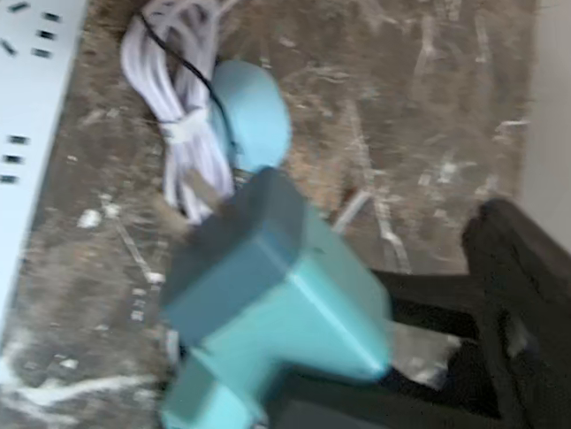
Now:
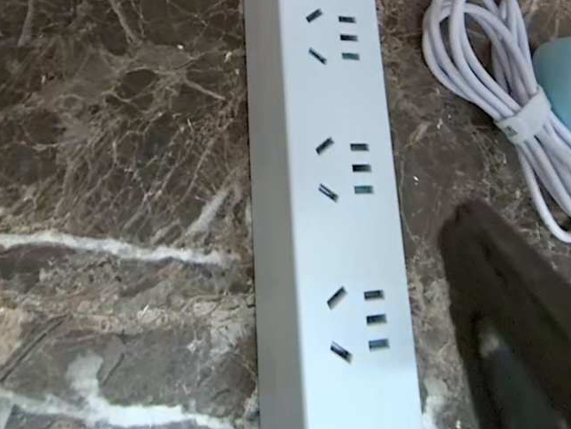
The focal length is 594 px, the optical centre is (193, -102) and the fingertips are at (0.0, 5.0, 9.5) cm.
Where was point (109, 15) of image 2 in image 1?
out of view
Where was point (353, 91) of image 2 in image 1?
[31, 86]
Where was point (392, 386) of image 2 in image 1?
out of view
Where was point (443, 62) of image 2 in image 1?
[134, 62]
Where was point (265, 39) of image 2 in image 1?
out of view
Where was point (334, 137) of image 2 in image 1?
out of view
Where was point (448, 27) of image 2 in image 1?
[150, 35]
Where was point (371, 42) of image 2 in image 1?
[69, 40]
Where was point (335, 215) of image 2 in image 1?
out of view
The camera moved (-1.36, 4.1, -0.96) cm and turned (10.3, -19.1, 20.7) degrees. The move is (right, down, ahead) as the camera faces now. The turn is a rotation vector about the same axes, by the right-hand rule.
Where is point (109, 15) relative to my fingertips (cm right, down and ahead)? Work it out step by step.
Match in image 1: out of view, so can't triangulate
Depth ≈ 22.3 cm
Right of the camera ≈ -3.2 cm
Down from the camera ≈ 4.1 cm
Offset = (right, down, depth) - fingertips = (-3.2, 4.1, 22.3) - (0.0, 5.0, 9.5) = (-3.2, -0.9, 12.8) cm
Would the fingertips close on that exact spot? no
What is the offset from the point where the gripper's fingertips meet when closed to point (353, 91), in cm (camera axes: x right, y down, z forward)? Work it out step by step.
Match in image 1: (31, 86)
Lens distortion: small
Without the rotation = (31, 86) rotated by (-10.3, 19.1, -20.7) degrees = (326, 220)
Disparity in y = 220 - 91 = 129 px
Pixels from centre = 220 - (-102) = 322 px
Depth = (focal length × move down - pixels from centre × move ahead) / disparity = (594 × 4.1 - 322 × (-0.96)) / 129 = (2435.4 - (-309.12)) / 129 = 2744.52 / 129 = 21.3 cm
Right of the camera ≈ 5.7 cm
Down from the camera ≈ 6.5 cm
Offset = (right, down, depth) - fingertips = (5.7, 6.5, 21.3) - (0.0, 5.0, 9.5) = (5.7, 1.5, 11.8) cm
Would the fingertips close on that exact spot? no
